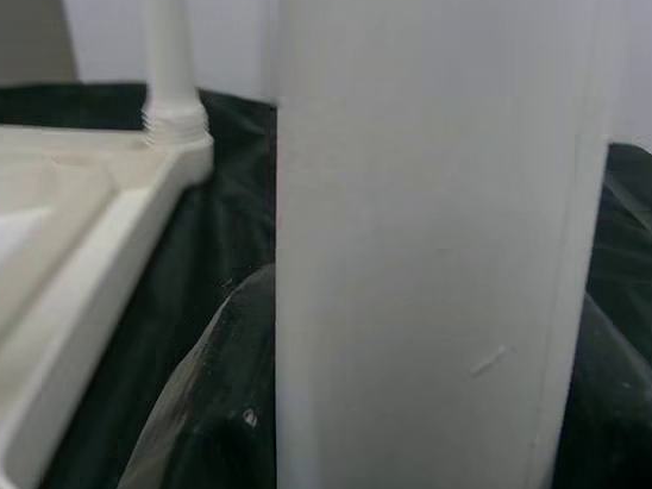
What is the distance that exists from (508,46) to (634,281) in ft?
1.098

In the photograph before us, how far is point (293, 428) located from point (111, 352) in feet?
0.675

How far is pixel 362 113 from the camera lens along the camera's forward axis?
55 mm

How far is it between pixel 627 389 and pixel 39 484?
197 mm

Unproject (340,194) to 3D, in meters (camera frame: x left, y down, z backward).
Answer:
(-0.002, -0.006, -0.056)

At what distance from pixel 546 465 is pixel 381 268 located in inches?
1.27

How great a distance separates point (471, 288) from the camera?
5.5 cm

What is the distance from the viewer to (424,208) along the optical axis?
55mm

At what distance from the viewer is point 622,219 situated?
409mm

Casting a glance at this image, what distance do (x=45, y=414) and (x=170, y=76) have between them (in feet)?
0.865

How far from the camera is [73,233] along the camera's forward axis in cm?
33.4

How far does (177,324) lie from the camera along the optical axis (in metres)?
0.262

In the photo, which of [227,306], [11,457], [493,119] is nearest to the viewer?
[493,119]

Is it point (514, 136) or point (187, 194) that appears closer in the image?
point (514, 136)

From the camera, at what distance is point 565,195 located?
0.055m

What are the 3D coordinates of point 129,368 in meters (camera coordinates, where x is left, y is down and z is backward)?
(0.092, 0.058, -0.233)

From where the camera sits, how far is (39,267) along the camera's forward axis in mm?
302

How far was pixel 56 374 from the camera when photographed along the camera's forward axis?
0.201 meters

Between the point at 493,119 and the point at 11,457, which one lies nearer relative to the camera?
the point at 493,119

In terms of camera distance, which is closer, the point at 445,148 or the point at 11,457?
the point at 445,148

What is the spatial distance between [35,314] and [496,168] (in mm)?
278

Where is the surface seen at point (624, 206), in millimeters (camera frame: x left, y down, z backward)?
(-275, -35, -431)

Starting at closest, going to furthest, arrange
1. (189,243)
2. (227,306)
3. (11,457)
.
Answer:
(227,306), (11,457), (189,243)
